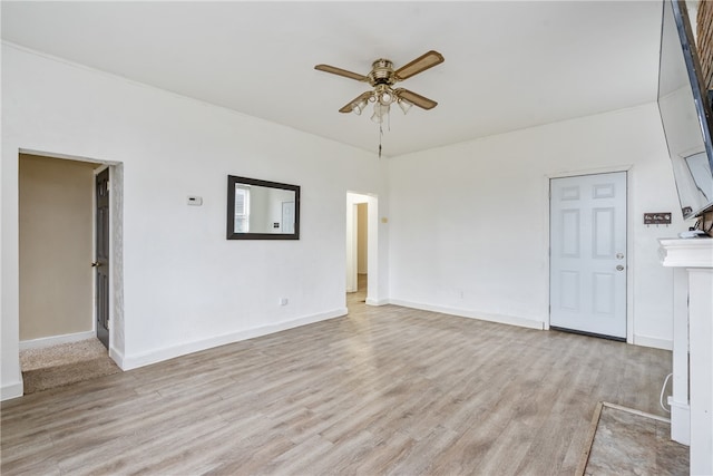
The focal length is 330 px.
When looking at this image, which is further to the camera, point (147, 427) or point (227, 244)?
point (227, 244)

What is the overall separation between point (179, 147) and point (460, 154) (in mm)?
4072

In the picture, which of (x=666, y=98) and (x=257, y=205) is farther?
(x=257, y=205)

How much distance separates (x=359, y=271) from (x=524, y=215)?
263 inches

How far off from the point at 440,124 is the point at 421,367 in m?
3.11

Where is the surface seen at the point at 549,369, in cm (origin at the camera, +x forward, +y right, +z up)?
(327, 189, -129)

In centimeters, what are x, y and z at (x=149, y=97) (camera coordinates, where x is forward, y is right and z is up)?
(339, -210, 143)

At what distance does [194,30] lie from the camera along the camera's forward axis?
98.7 inches

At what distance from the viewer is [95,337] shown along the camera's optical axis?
418 centimetres

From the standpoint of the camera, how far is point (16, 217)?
2.69m

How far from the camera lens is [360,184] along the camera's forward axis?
230 inches

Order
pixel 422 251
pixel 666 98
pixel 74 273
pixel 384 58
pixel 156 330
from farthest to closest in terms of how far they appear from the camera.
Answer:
pixel 422 251
pixel 74 273
pixel 156 330
pixel 384 58
pixel 666 98

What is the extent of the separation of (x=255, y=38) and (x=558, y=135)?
13.1 ft

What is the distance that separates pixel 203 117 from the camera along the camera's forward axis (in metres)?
3.81

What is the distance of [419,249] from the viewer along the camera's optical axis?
236 inches

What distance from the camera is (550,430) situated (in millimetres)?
2236

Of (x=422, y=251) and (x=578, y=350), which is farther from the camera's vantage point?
(x=422, y=251)

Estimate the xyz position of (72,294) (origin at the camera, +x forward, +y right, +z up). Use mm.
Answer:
(4035, -3426, -687)

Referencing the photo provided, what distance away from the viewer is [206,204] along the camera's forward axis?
12.6ft

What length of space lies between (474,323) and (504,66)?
347 cm

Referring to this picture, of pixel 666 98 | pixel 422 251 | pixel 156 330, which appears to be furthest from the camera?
pixel 422 251

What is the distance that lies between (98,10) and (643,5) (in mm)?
3673

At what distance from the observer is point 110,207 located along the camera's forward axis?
347cm
